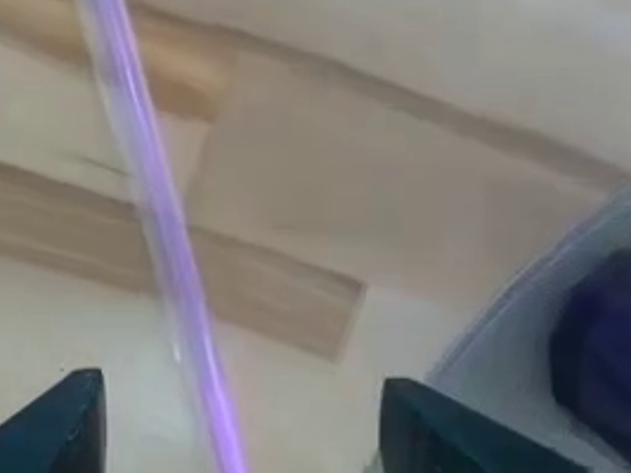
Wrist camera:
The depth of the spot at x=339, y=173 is 19.9 cm.
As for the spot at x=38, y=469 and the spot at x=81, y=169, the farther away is the spot at x=81, y=169.
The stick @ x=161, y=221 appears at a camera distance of 18.3 cm.
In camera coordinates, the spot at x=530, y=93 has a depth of 21.6 cm.
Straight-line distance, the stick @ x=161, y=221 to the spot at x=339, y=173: 4.7 cm.
